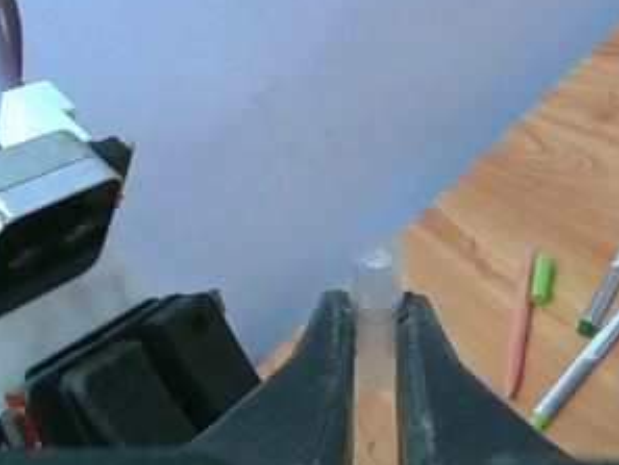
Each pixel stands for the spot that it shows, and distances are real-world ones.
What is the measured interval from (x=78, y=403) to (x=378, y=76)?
64.3 cm

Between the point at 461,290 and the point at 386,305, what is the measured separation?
0.549 metres

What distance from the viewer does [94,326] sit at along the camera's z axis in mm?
249

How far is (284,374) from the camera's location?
10.5 centimetres

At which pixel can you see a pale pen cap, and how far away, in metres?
[376,267], 0.139 metres

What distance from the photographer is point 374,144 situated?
2.744 feet

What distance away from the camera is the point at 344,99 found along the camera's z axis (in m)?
0.813

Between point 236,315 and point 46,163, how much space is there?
644mm

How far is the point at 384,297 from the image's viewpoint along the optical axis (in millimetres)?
136

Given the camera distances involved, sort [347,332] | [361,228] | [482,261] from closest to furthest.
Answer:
[347,332] < [482,261] < [361,228]

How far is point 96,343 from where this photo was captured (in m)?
0.236

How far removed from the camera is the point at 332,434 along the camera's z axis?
0.086 meters

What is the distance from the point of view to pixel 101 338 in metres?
0.240

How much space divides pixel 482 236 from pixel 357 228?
0.185 metres

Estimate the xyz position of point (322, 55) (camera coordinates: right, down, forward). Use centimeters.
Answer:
(1.3, -17.4, 79.3)

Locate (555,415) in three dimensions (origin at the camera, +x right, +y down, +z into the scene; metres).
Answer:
(0.157, 0.117, 0.507)

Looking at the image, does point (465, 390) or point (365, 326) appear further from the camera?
point (365, 326)

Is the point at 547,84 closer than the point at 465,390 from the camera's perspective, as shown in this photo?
No
